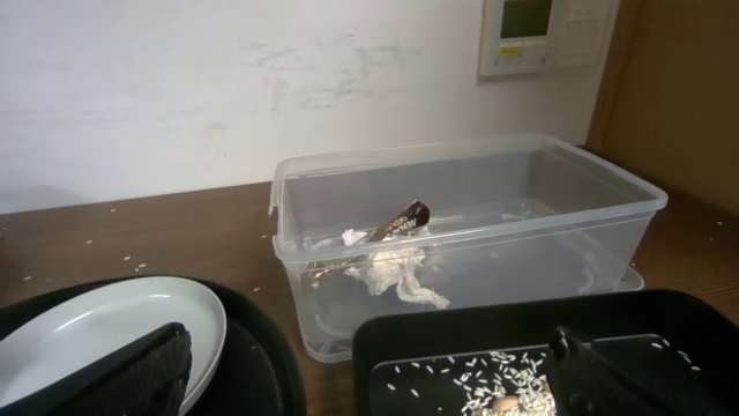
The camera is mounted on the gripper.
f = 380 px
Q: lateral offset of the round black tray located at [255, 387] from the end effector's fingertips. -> 3.3 inches left.
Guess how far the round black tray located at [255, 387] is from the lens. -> About 11.0 inches.
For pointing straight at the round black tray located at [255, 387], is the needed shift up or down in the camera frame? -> Down.
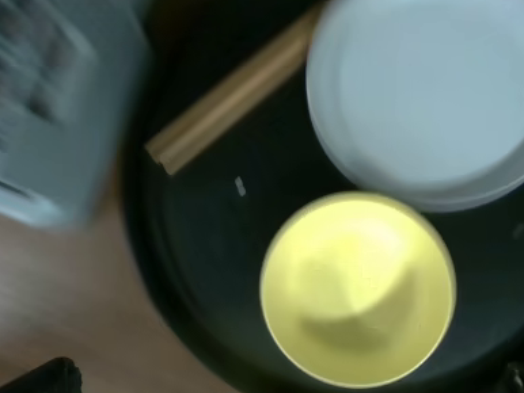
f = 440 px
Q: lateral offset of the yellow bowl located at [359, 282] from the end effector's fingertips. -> 1.9 inches right.
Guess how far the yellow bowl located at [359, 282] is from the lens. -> About 12.1 inches.
